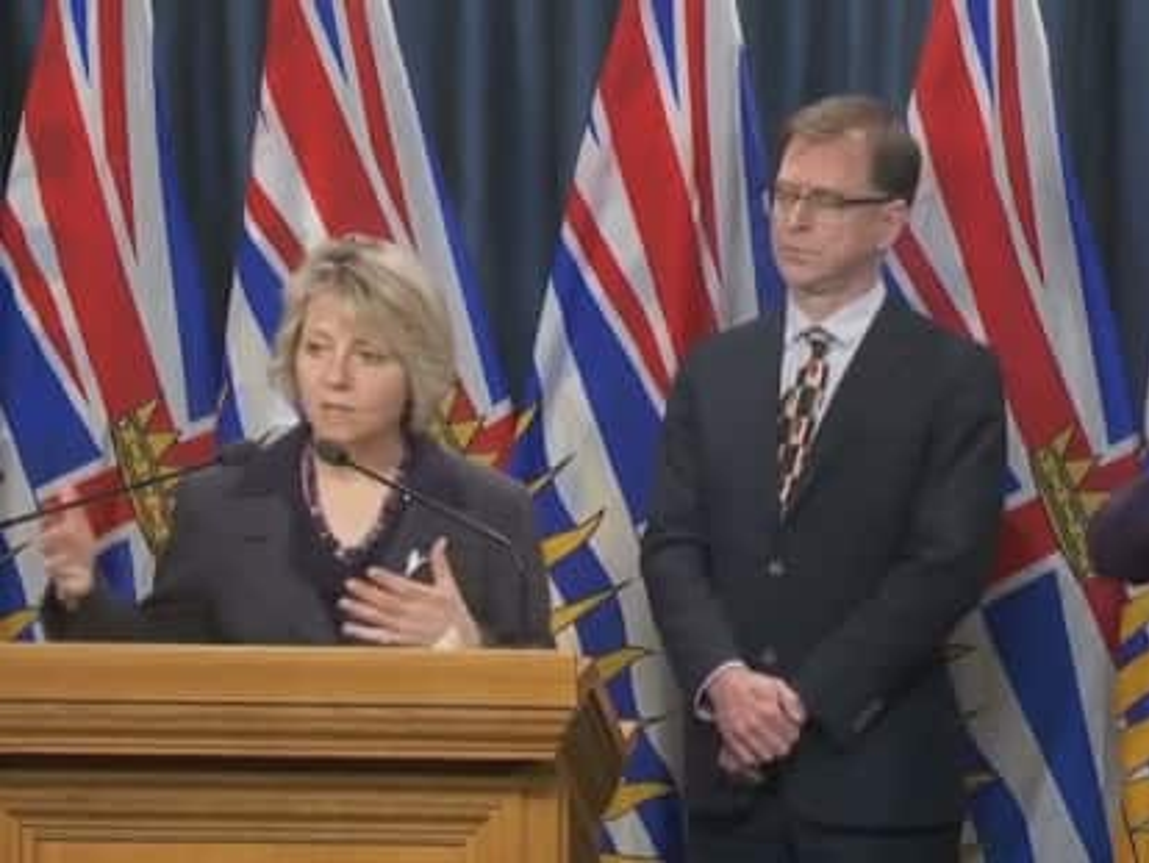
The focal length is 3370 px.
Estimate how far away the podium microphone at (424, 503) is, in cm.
378.5
